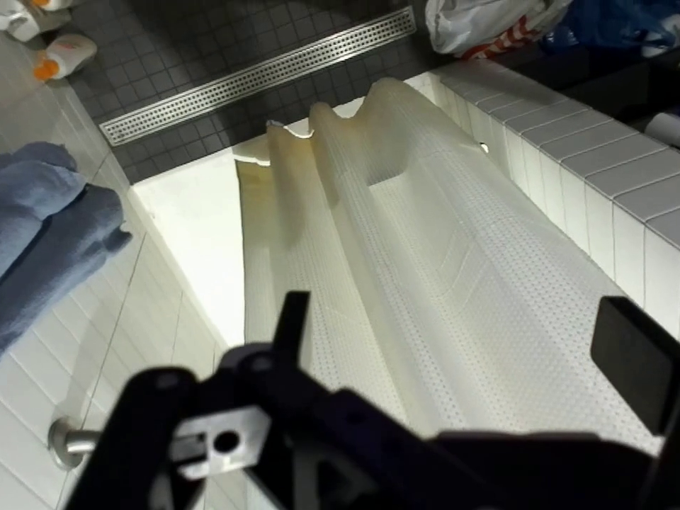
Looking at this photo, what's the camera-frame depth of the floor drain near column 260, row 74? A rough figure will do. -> ~1.4 m
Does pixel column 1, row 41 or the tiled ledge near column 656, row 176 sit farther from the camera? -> pixel column 1, row 41
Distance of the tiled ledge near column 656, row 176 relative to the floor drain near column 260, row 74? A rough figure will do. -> ~1.0 m
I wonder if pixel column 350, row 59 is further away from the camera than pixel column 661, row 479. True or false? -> true
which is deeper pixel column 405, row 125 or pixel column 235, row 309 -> pixel column 235, row 309
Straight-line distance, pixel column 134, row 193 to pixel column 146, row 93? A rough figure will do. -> ~0.3 m
